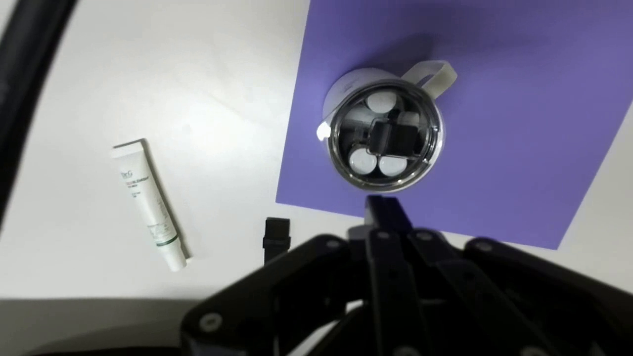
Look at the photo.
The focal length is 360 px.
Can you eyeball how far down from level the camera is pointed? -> about 68°
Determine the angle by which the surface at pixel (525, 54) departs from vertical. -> about 90°
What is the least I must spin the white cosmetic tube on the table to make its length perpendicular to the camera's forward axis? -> about 70°
